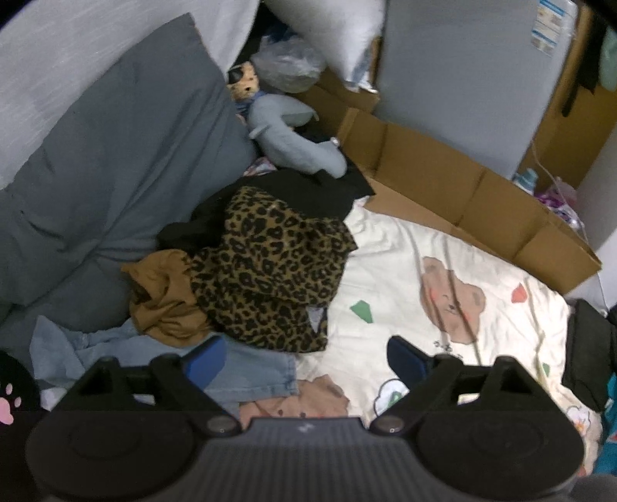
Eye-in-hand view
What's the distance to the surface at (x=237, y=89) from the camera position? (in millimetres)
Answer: ~602 mm.
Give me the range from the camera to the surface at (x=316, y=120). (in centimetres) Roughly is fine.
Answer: ~78 cm.
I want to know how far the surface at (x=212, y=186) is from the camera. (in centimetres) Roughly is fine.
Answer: ~59 cm.
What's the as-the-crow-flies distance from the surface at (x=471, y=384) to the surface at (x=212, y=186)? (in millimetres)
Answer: ~615 mm.
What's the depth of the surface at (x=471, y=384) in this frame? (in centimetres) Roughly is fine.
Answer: ~8 cm.
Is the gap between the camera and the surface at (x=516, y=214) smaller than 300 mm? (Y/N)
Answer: N.
